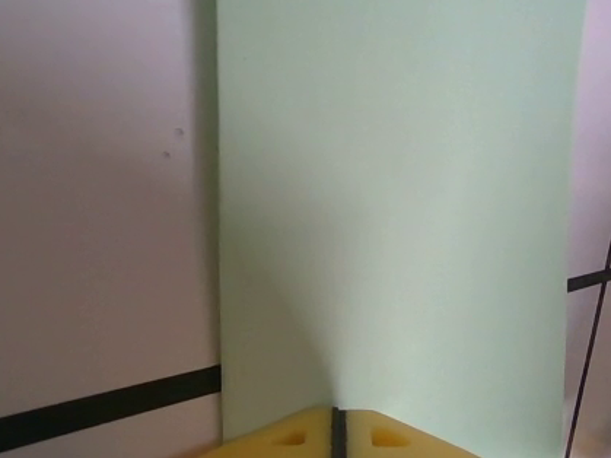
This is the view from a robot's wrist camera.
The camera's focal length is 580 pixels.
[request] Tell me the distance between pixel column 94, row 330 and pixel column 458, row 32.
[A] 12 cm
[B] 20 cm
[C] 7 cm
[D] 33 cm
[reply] [C] 7 cm
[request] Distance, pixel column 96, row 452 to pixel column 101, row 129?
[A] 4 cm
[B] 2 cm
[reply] [A] 4 cm
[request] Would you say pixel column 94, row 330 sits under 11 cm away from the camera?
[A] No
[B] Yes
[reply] [B] Yes
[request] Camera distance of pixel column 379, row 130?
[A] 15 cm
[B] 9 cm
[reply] [B] 9 cm
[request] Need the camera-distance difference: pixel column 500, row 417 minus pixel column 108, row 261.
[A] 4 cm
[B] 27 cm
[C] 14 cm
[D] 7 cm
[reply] [D] 7 cm
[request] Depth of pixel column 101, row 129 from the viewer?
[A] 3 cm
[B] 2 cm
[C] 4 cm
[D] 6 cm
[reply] [D] 6 cm
